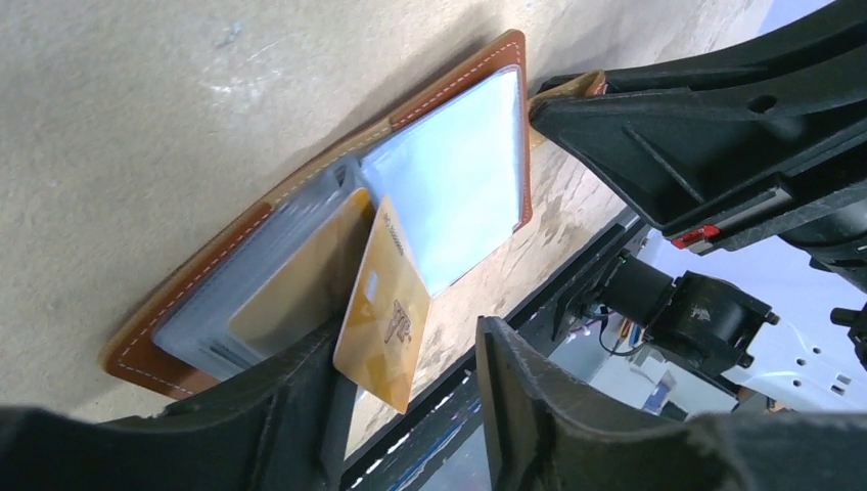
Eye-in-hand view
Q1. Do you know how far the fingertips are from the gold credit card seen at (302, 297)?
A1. About 1.6 inches.

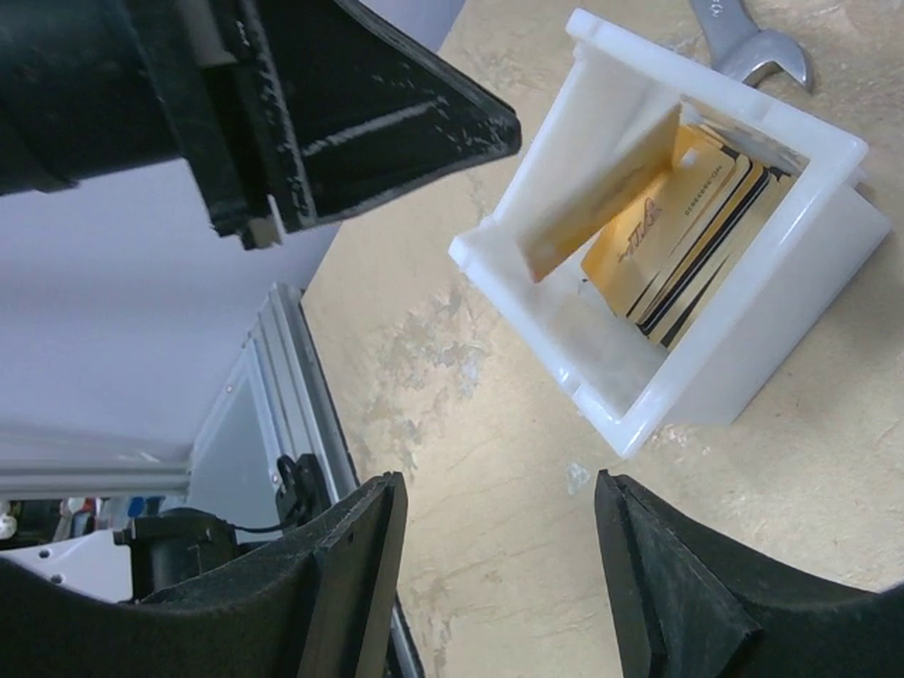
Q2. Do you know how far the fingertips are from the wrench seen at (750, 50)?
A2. About 9.2 inches.

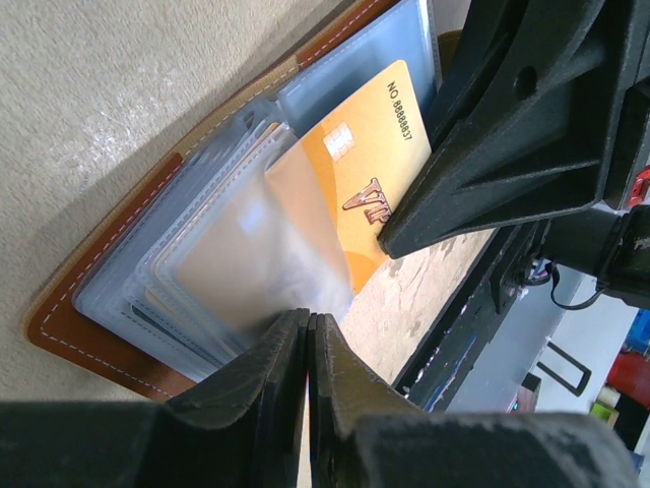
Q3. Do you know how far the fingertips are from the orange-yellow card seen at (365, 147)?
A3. About 2.4 inches.

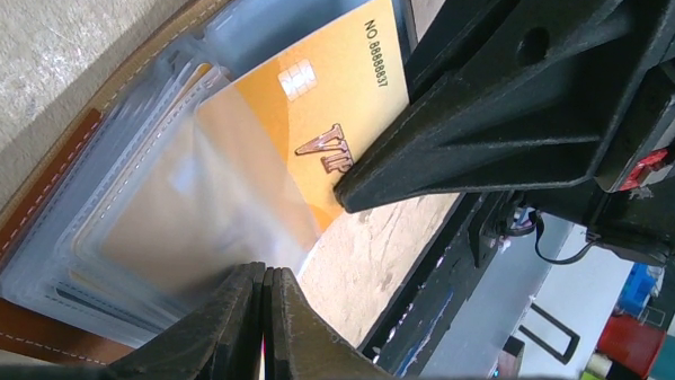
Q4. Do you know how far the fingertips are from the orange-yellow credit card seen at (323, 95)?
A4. About 2.2 inches.

